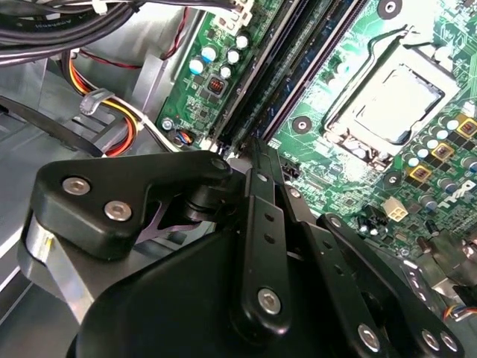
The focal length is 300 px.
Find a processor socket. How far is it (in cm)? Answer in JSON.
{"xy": [399, 89], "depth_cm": 16.5}
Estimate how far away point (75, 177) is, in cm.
7.7
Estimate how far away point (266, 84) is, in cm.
16.6
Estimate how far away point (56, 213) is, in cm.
6.9
